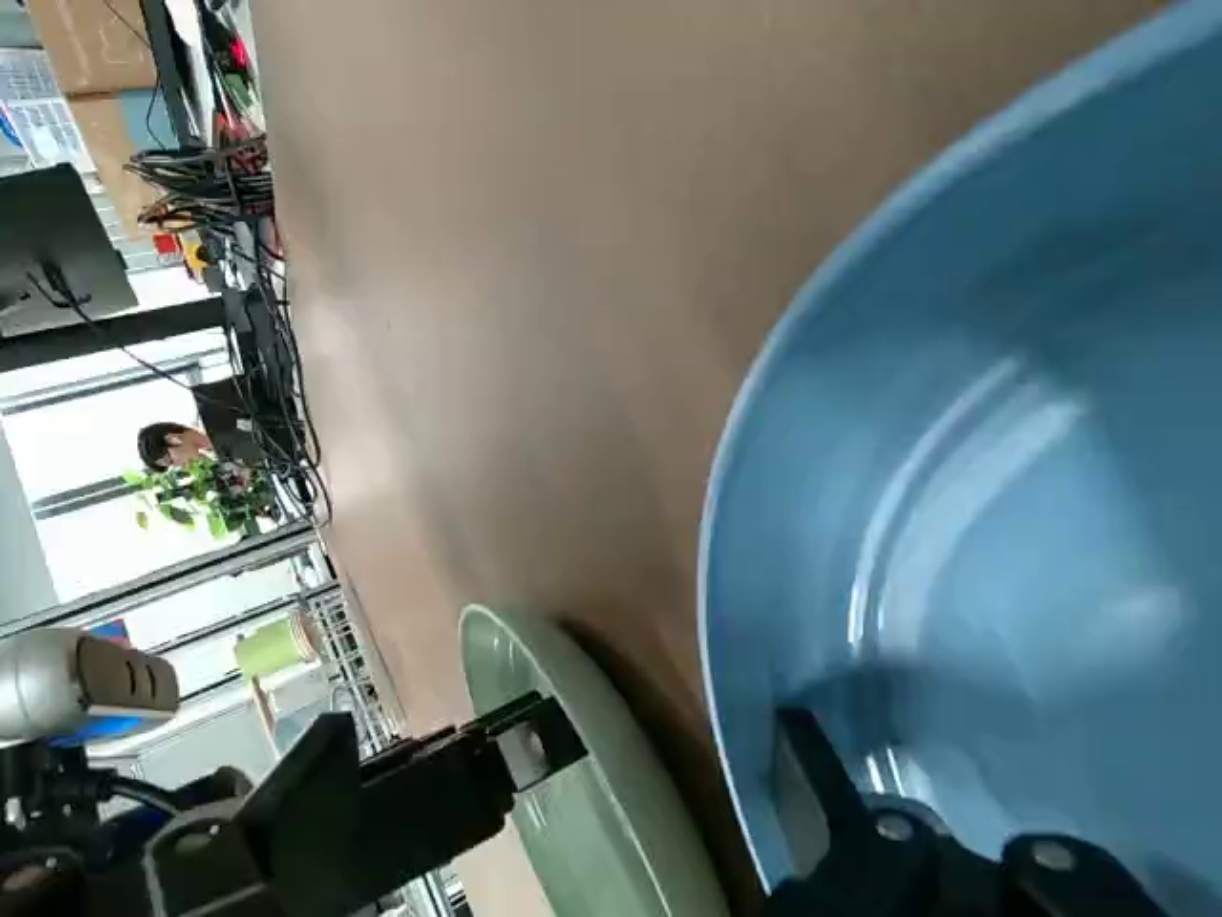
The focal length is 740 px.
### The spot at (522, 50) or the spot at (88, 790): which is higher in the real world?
spot at (88, 790)

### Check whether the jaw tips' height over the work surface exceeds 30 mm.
yes

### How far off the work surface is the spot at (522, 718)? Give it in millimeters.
38

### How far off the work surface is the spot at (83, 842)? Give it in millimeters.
176

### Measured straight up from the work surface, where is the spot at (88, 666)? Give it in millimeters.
160

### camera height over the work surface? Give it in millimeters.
92

